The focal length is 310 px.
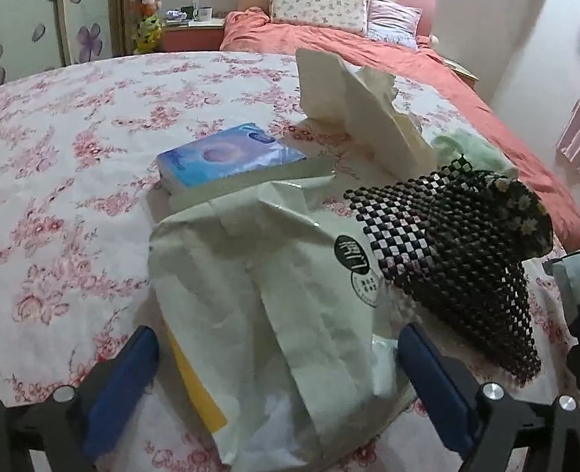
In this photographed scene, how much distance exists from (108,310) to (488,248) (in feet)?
0.58

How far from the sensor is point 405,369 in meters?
0.10

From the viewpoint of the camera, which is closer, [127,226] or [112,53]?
[127,226]

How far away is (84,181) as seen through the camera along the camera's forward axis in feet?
0.53

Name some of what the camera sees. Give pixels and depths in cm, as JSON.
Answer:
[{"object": "pale bag", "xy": [272, 302], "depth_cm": 9.9}]

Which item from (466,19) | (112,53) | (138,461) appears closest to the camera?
(138,461)

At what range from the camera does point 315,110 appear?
22.7 cm

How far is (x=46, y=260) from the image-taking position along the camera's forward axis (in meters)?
0.12

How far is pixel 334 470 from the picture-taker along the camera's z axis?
0.291 feet

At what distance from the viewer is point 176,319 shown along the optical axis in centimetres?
9.8

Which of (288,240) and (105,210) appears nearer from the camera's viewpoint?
(288,240)

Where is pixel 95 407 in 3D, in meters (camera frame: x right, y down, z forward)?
(-0.050, 0.044, 0.057)

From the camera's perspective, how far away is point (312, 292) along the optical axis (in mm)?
100

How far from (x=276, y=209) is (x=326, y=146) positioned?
0.13 metres

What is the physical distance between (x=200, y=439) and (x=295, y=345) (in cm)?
5.2

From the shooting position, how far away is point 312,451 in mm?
77

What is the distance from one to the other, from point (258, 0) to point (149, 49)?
31.30 inches

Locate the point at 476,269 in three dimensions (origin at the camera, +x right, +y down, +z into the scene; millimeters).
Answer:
(87, 15, 123)
